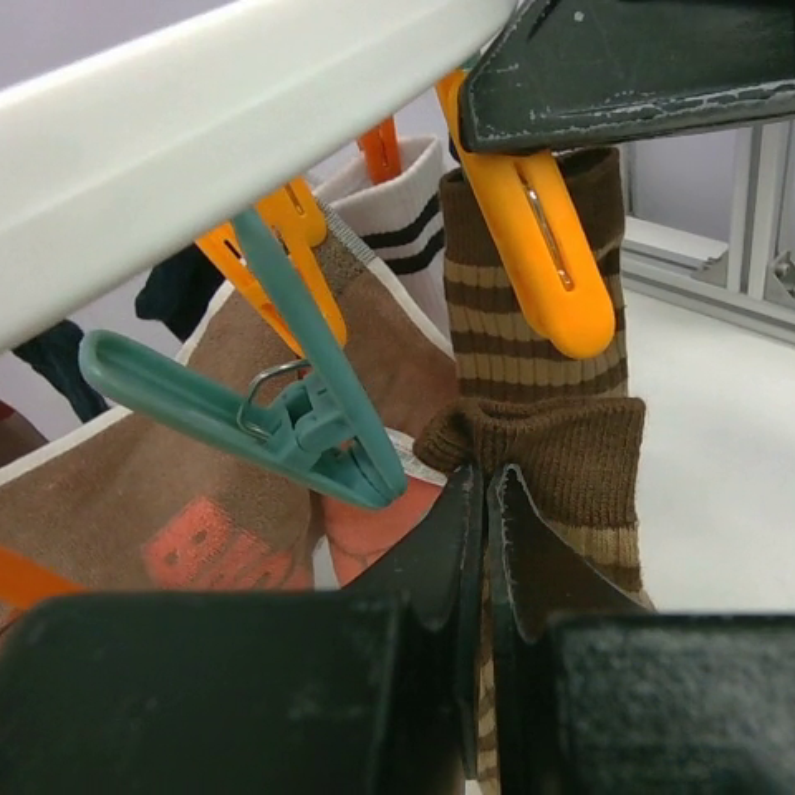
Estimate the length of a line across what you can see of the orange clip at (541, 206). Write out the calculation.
Physical size ~ 1.7 cm
Endpoints: (489, 229), (570, 195)
Size in the image = sqrt((570 - 489)**2 + (229 - 195)**2) = 88 px
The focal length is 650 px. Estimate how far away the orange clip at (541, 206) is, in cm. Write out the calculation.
Depth = focal length * physical size / size in the image = 650 * 1.7 / 88 = 12.6 cm
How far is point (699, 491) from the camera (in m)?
0.52
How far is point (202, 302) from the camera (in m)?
0.34
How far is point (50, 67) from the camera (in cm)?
44.3
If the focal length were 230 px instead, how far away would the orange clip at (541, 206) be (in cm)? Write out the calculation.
Depth = focal length * physical size / size in the image = 230 * 1.7 / 88 = 4.4 cm
